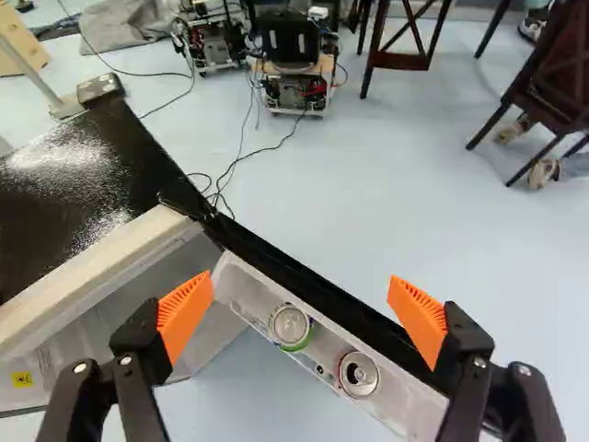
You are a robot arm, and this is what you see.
### Compare the depth of pixel (479,98) and pixel (295,171). Which is farther? Tell me briefly.
I'd go with pixel (479,98).

### Is pixel (150,350) nearer to the camera than the fridge at (102,269), or the other way round? Tell me briefly.
Pixel (150,350) is nearer.

### how far between pixel (150,350) and the fridge at (102,269)
Tell me briefly.
It comes to 26.0 centimeters.

### I'd like the distance from the camera to pixel (341,102). Tell me briefly.
174.4 centimeters, roughly.

### Tell me how far into the scene pixel (301,80) sits, measured from the camera. Tell me briefly.
Estimated at 143.4 centimeters.

### Work out how far pixel (123,133) is from the camera's viewpoint. Tell me briefly.
Roughly 41.2 centimeters from the viewpoint.

